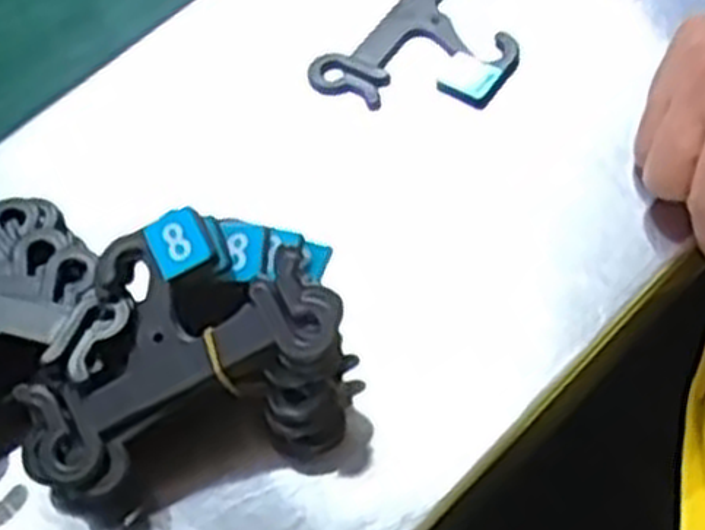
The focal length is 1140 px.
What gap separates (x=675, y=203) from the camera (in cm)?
41.5

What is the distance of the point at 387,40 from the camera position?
19.19 inches

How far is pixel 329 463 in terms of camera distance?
14.99 inches

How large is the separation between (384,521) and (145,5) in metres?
0.283

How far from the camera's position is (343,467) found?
1.244 feet

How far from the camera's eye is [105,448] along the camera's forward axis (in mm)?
364

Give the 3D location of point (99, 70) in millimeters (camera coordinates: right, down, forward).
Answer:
(-108, -83, 496)

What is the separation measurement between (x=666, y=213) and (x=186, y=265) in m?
0.181

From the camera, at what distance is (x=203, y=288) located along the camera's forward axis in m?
0.389

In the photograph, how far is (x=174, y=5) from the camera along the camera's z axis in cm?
51.6

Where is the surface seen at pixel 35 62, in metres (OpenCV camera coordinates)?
(-0.143, -0.092, 0.525)

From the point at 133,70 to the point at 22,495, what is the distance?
20.5cm

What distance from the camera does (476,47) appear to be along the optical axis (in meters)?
0.491

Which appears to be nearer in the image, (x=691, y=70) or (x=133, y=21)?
(x=691, y=70)

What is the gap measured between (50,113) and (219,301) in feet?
0.498

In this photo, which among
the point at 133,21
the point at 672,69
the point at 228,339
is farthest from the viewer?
the point at 133,21

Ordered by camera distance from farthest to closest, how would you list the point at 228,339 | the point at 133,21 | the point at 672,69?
the point at 133,21
the point at 672,69
the point at 228,339

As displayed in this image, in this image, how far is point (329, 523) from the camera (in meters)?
0.368

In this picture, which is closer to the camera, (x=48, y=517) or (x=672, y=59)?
(x=48, y=517)

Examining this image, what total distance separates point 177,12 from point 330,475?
23.7cm

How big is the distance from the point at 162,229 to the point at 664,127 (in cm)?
18.4

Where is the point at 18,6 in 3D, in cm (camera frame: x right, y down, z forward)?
(-15.7, -12.1, 54.8)
